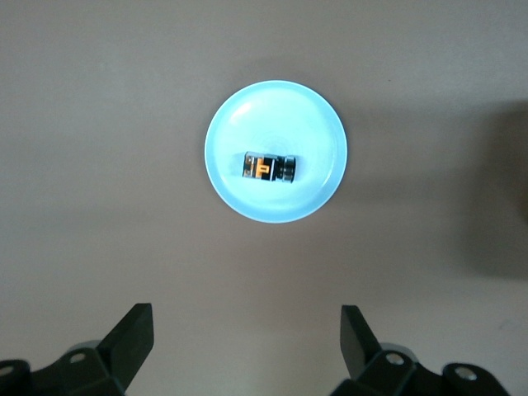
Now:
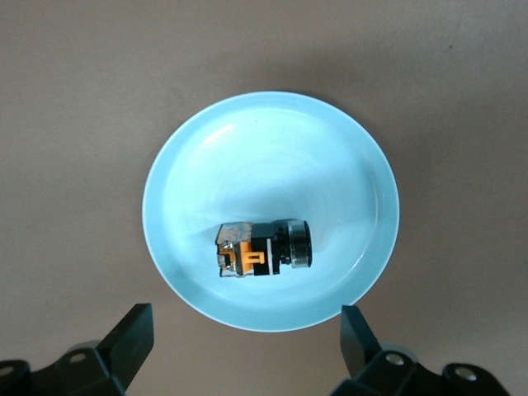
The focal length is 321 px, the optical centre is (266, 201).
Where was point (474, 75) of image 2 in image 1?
[399, 98]
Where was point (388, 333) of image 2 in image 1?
[329, 243]
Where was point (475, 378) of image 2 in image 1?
on the gripper
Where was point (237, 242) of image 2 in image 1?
[256, 158]
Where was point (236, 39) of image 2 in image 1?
[279, 51]
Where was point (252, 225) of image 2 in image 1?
[264, 154]
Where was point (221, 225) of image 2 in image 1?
[247, 152]
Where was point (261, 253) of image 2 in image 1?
[268, 167]
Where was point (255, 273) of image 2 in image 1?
[261, 178]
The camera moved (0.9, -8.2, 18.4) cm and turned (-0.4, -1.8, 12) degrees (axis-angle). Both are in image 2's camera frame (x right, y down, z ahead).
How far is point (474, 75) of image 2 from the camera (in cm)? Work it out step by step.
Same point in image 1: (399, 98)
Lens distortion: small
Corrected for the turn = (399, 98) rotated by (0.4, 1.8, -12) degrees = (386, 67)
Shift in x = 386 - 474 = -88 px
Pixels from centre = 386 - 266 = 120 px
Depth = (focal length * move right - pixels from centre * move ahead) / shift = (321 * 0.9 - 120 * 18.4) / (-88) = (288.9 - 2208) / (-88) = -1919.1 / (-88) = 21.8 cm
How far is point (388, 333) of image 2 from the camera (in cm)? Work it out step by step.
Same point in image 1: (329, 243)
Lens distortion: small
Corrected for the turn = (329, 243) rotated by (0.4, 1.8, -12) degrees = (347, 226)
Shift in y = 226 - 333 = -107 px
Pixels from centre = 226 - 201 = 25 px
Depth = (focal length * move down - pixels from centre * move ahead) / shift = (321 * (-8.2) - 25 * 18.4) / (-107) = (-2632.2 - 460) / (-107) = -3092.2 / (-107) = 28.9 cm
